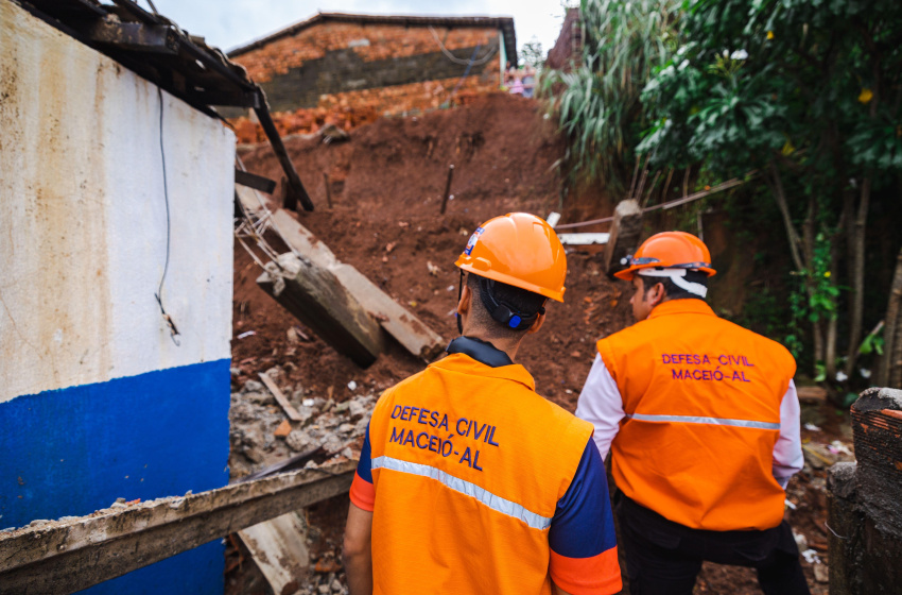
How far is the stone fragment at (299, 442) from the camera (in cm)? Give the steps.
Opposite edges: (285, 440), (311, 440)
True size: about 22.6 cm
Size in pixels = 311 - 285 = 26 px
Focal length: about 430 px
Distance from the camera = focal length * true size / size in pixels = 430 * 22.6 / 26 = 373.8 cm
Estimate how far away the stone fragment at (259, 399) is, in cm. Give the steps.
Opposite edges: (244, 398), (274, 399)
True size: about 29.3 cm
Size in pixels = sqrt((274 - 244)^2 + (399 - 398)^2) = 30 px
Distance from the camera = focal length * true size / size in pixels = 430 * 29.3 / 30 = 420.0 cm
